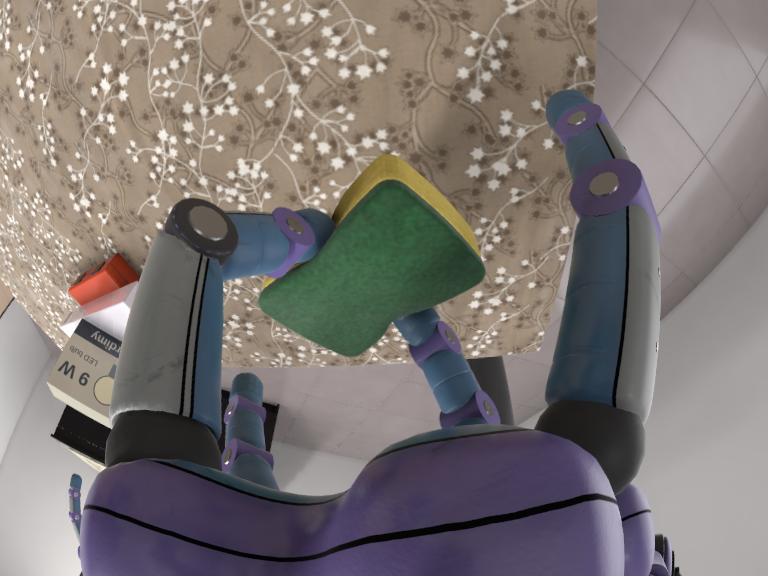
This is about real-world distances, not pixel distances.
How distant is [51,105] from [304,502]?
41.6 centimetres

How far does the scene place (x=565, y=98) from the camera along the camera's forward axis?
107 mm

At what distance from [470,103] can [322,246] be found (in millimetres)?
169

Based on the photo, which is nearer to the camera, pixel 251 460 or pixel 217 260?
pixel 217 260

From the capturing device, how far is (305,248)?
0.403ft

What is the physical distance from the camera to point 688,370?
125.3 centimetres

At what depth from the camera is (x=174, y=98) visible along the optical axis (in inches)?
8.52

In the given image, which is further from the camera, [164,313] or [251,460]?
[251,460]

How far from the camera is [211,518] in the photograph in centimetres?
3.6

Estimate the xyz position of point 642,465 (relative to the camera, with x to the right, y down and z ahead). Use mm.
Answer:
(1372, 942, 1306)

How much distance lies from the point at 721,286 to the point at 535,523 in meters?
2.062

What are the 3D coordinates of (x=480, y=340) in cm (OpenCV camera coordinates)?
(12.0, 6.5, 41.5)

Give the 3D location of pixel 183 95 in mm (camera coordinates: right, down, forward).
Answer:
(-161, -155, 216)

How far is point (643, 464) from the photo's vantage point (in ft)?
4.274

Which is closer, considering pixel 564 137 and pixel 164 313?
pixel 164 313

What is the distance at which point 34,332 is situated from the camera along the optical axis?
189.0 cm

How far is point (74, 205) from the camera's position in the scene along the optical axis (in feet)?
0.925

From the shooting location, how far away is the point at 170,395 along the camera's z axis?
0.050m

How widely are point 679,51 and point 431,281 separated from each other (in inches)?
50.97

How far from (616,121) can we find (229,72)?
1150mm

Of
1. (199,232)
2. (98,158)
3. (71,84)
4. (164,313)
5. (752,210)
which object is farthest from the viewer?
(752,210)

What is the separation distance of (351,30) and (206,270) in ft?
0.677

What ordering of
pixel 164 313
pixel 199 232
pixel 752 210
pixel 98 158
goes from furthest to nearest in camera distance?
pixel 752 210 > pixel 98 158 > pixel 199 232 > pixel 164 313
